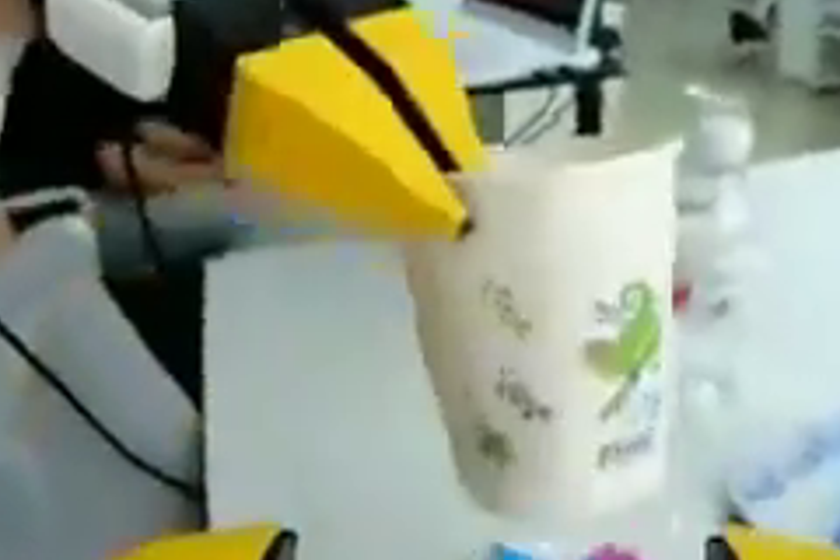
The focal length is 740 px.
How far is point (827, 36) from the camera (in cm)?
370.9
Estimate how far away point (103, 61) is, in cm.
13.1
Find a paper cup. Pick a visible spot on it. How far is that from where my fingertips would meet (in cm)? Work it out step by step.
Where the fingertips would meet: at (547, 486), depth: about 12.8 cm
Paper cup: at (544, 309), depth: about 13.6 cm
Forward = object depth - fingertip depth = 13.6 - 12.8 = 0.8 cm
Right of the fingertips: about 0.0 cm
Down from the fingertips: about -3.2 cm
Straight-line distance = sqrt(forward^2 + right^2 + down^2) = sqrt(0.8^2 + 0.0^2 + (-3.2)^2) = 3.3 cm
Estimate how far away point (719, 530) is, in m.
0.330
